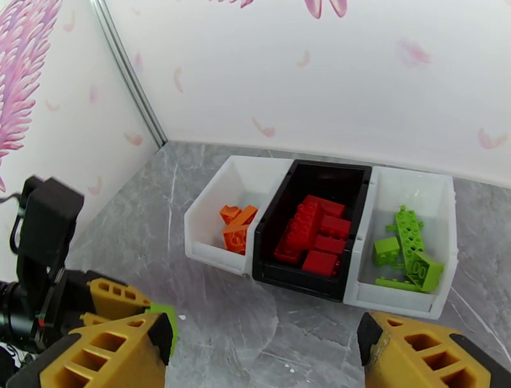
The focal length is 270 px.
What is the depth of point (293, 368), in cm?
25.9
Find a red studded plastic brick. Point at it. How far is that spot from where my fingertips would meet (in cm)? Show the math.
Where the fingertips would meet: pixel (268, 328), depth ≈ 9.0 cm
Red studded plastic brick: pixel (320, 263), depth ≈ 31.8 cm
Ahead = object depth - fingertip depth = 31.8 - 9.0 = 22.8 cm
Right of the fingertips ≈ 7.0 cm
Down from the fingertips ≈ 3.4 cm
Total distance = √(ahead² + right² + down²) = √(22.8² + 7.0² + 3.4²) = 24.1 cm
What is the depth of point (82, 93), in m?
0.575
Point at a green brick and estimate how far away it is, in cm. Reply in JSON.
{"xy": [387, 249], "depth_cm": 30.1}
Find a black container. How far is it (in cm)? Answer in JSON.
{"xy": [341, 184], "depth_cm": 38.4}
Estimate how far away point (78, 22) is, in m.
0.480
